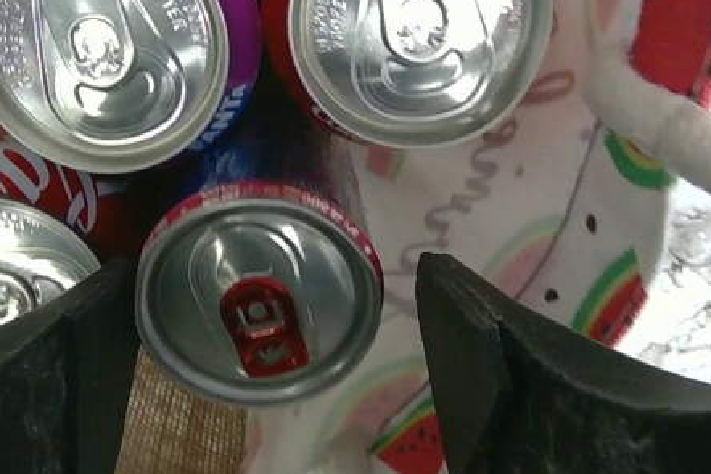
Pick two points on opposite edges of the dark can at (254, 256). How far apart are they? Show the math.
Physical size ≈ 5.1 cm
Opposite edges: (179, 197), (369, 348)
Size in the image = √((369 - 179)² + (348 - 197)²) = 243 px
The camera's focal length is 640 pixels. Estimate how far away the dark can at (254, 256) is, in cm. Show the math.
Depth = focal length · physical size / size in the image = 640 · 5.1 / 243 = 13.4 cm
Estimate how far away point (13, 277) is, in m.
0.146
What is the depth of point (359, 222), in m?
0.134
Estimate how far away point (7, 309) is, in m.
0.149
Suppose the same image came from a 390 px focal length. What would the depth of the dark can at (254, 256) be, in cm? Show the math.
Depth = focal length · physical size / size in the image = 390 · 5.1 / 243 = 8.2 cm
